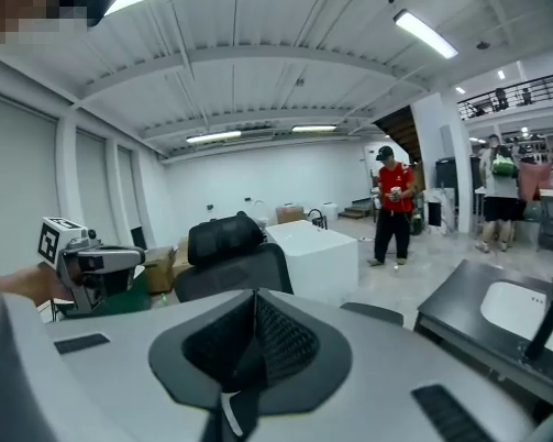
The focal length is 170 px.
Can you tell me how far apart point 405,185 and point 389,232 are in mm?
634

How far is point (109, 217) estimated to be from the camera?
6.465 feet

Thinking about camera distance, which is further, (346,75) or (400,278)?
(346,75)

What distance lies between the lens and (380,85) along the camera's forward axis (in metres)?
2.386

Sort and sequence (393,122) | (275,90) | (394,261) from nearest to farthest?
(394,261) → (275,90) → (393,122)

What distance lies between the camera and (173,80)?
5.101ft

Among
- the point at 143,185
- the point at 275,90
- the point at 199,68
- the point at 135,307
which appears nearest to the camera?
the point at 135,307

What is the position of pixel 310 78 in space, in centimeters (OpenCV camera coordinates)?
(61.1, -230.3, 218.4)

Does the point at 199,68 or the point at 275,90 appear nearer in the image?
the point at 199,68

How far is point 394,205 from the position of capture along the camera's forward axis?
1.841 m

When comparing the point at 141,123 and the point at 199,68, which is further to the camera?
the point at 141,123

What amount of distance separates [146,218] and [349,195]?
584.5 centimetres

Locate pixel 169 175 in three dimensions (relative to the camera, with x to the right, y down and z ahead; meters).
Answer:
(-3.064, -1.301, 4.129)

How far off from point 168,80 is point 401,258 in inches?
156.29

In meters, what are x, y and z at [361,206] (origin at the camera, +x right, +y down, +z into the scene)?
(2.836, -0.469, 5.320)

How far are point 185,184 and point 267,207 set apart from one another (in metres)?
2.520

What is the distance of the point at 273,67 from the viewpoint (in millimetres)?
1817

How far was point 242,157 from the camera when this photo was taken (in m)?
4.527

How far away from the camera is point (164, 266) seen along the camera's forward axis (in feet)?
6.851

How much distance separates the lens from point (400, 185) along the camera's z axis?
173.2cm

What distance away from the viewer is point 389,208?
189.5 centimetres

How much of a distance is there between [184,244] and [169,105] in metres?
2.366

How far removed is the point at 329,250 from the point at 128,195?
11.975 ft
